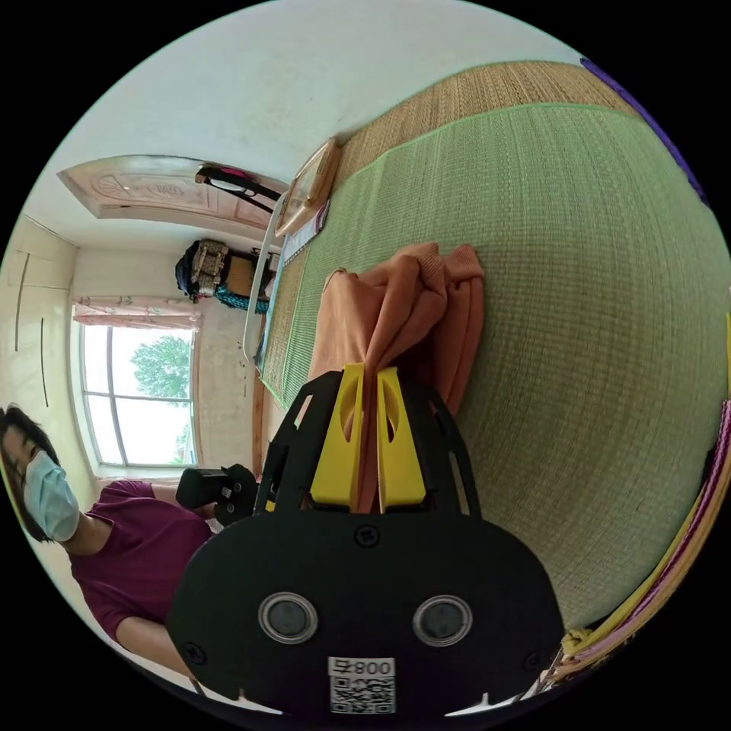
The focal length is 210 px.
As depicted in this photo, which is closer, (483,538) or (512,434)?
(483,538)

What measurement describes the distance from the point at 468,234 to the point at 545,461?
0.910ft

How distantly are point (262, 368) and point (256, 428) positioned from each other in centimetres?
269.0

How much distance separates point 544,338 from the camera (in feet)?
0.542

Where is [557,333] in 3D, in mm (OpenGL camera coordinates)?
(178, 36, -154)

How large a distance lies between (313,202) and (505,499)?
801 millimetres

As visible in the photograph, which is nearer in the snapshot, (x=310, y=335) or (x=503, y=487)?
(x=503, y=487)

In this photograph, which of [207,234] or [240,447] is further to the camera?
[240,447]

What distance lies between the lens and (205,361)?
2341mm

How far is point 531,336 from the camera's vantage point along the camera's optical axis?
0.175 meters

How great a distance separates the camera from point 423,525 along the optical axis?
4.7 cm

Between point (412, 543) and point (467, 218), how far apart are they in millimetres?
330

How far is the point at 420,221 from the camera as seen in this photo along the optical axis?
28.6 centimetres

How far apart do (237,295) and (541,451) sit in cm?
257.8

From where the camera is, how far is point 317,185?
1.621 feet

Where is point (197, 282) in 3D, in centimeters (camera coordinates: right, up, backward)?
(-159.7, 81.5, -148.0)

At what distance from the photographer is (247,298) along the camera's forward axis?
204.7 cm

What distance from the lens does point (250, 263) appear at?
191.2 cm

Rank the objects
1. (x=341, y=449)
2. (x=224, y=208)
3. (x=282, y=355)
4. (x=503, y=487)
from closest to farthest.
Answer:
(x=341, y=449), (x=503, y=487), (x=282, y=355), (x=224, y=208)

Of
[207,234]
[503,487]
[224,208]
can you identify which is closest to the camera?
[503,487]

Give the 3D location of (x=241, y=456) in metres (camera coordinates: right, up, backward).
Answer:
(-2.127, -1.389, -2.956)

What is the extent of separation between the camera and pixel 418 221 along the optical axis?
11.41 inches

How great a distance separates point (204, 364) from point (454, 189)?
10.362 ft
